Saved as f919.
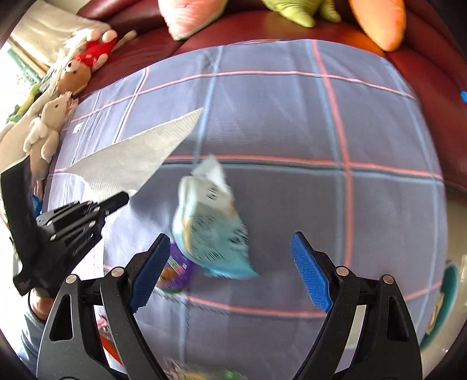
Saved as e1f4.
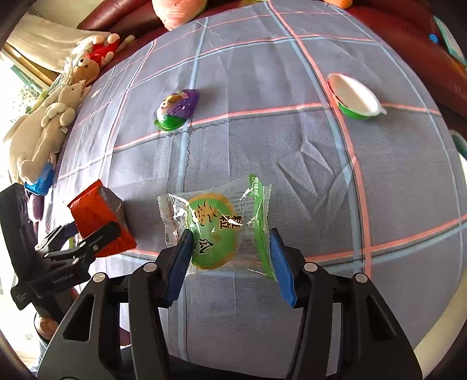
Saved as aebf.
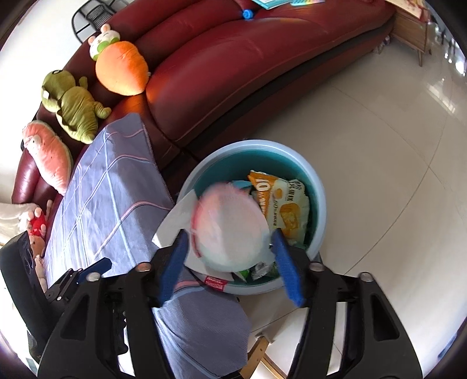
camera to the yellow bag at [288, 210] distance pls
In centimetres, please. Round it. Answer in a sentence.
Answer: Its depth is about 26 cm.
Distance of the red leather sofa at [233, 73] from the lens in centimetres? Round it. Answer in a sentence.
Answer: The camera is 45 cm from the red leather sofa at [233, 73].
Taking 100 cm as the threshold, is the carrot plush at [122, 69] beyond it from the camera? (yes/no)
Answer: no
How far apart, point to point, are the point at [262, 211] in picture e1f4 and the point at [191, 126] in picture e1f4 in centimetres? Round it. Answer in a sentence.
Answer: It's about 14 cm.
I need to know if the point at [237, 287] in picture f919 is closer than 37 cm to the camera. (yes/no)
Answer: yes
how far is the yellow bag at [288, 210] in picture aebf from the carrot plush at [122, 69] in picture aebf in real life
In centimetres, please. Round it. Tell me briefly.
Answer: Around 86 cm, point to point.
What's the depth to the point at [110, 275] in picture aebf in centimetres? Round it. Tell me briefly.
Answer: Around 23 cm.
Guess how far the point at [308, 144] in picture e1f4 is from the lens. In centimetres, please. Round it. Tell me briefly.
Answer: Somewhere near 15 cm.
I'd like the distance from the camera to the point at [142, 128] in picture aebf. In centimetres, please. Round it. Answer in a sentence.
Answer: The camera is 47 cm from the point at [142, 128] in picture aebf.
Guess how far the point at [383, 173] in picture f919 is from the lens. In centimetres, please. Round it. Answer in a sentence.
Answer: I'd estimate 15 cm.
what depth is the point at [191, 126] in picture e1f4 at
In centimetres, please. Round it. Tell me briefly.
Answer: Somewhere near 20 cm.
